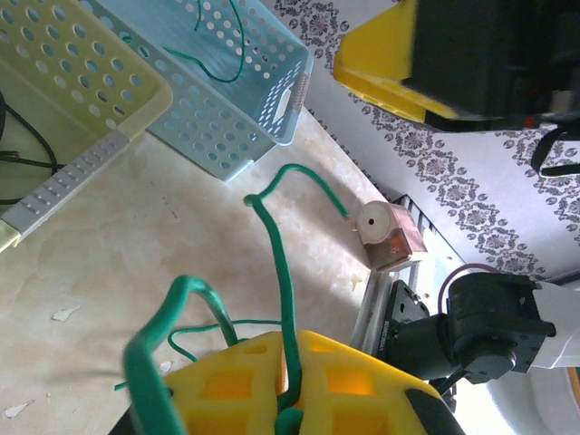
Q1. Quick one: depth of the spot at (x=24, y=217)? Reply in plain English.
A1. Looks like 14.8 centimetres.

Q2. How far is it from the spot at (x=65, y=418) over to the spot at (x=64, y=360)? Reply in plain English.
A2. Around 3.1 centimetres.

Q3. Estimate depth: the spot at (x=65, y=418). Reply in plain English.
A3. The camera is 19.3 centimetres from the spot at (x=65, y=418).

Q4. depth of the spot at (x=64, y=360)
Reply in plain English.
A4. Close to 20.5 centimetres.

